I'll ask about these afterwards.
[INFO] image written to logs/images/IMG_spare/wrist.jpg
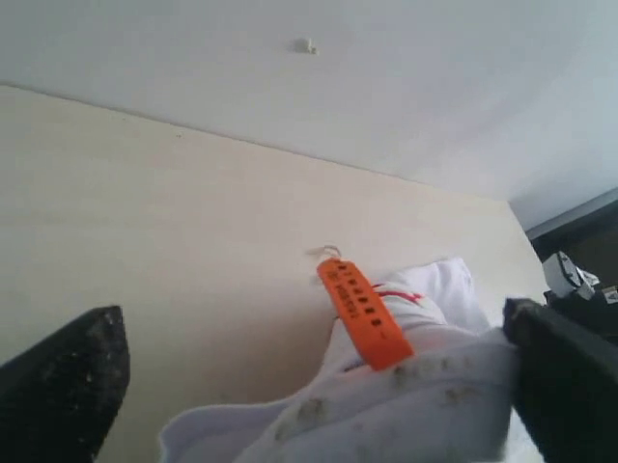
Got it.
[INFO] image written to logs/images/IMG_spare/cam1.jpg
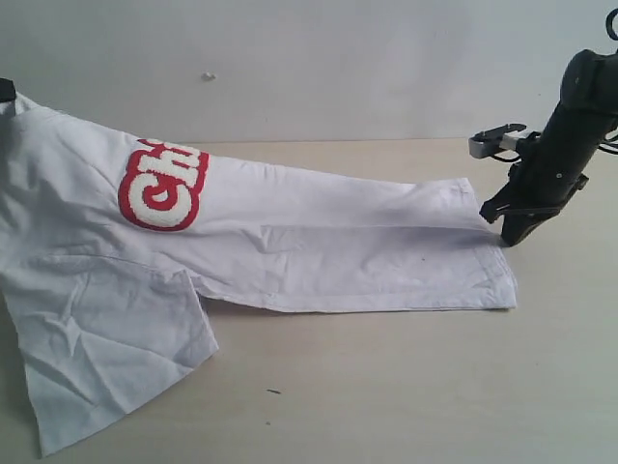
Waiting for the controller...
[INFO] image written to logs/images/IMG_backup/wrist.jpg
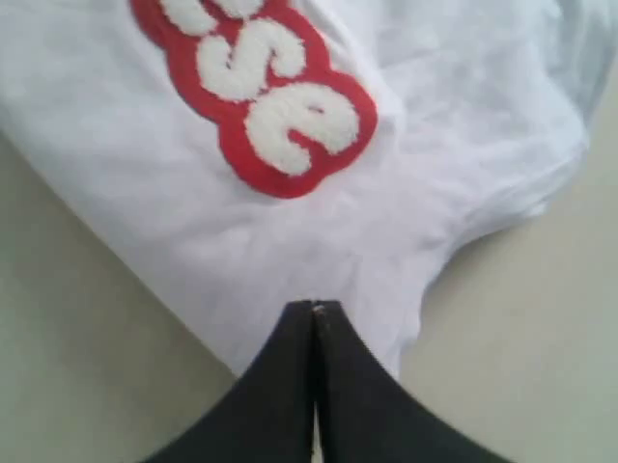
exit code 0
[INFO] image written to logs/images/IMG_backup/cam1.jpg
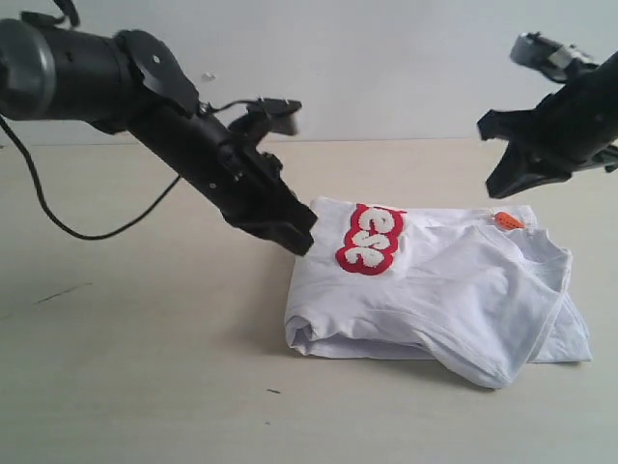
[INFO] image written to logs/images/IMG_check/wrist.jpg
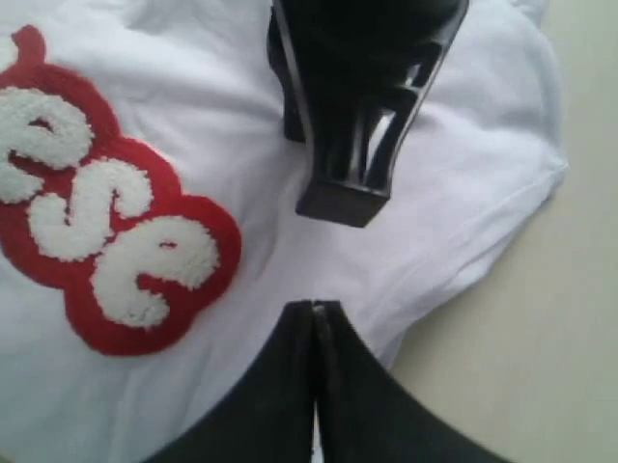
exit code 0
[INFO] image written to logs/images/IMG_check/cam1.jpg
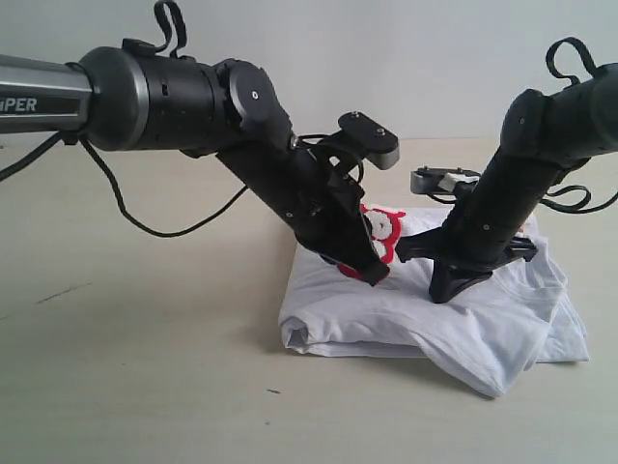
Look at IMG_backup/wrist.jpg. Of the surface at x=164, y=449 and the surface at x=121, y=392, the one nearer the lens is the surface at x=164, y=449.
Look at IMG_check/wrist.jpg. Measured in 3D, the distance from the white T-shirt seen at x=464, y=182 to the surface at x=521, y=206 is 3.1 cm.
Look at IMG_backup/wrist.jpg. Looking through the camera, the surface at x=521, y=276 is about 26.3 cm away.
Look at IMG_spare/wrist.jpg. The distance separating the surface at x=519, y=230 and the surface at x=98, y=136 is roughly 96.0 cm.
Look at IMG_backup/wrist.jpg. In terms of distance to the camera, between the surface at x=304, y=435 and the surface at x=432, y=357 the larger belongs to the surface at x=432, y=357.
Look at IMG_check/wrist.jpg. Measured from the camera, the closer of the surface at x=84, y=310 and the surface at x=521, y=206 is the surface at x=84, y=310.
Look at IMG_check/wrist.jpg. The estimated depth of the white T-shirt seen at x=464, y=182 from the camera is 23.0 cm.
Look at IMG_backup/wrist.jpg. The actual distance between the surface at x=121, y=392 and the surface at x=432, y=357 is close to 14.5 cm.
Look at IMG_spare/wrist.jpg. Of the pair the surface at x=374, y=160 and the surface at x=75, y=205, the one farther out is the surface at x=374, y=160.
